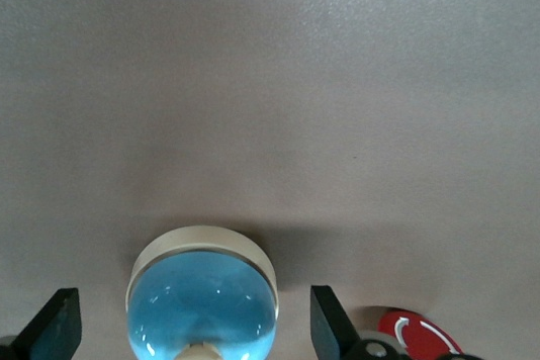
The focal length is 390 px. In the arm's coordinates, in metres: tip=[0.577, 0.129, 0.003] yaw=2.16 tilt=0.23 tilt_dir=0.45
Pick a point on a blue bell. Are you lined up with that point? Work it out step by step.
Blue bell: pixel (204, 310)
Spot straight below the gripper: (195, 293)
Offset right in the picture: about 0.006 m
Offset up in the picture: about 0.014 m (as if seen from straight overhead; perspective puts the point's pixel below the landing spot)
Picture right, in the arm's axes = (cos(yaw), sin(yaw)) = (cos(2.16), sin(2.16)) = (-0.556, 0.831)
Picture up, in the arm's axes = (-sin(yaw), cos(yaw)) = (-0.831, -0.556)
Move = offset right * picture right + offset up * picture up = 0.006 * (-0.556, 0.831) + 0.014 * (-0.831, -0.556) = (-0.015, -0.003) m
Target = tip + move = (0.577, 0.129) + (-0.015, -0.003) = (0.562, 0.126) m
Length of the move = sqrt((-0.015)^2 + (-0.003)^2) = 0.015 m
Lined up (within 0.02 m)? 0.015 < 0.02, so yes
